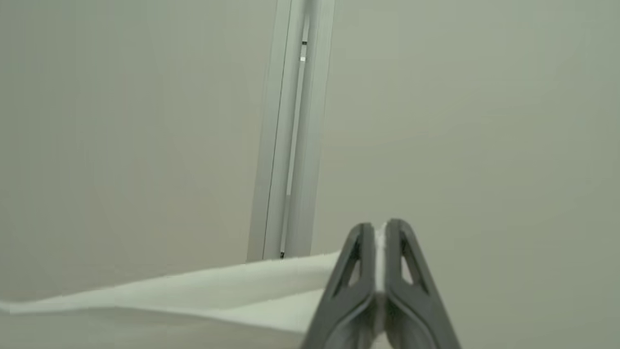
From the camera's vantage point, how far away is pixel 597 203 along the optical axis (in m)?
0.41

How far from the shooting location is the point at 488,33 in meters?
0.45

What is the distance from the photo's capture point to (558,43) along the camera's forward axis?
0.43 m

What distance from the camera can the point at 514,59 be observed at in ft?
1.46

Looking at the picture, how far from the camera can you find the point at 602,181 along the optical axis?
412 millimetres

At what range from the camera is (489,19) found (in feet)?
1.48

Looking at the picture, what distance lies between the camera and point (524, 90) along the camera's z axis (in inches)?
17.30

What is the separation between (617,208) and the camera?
408 mm
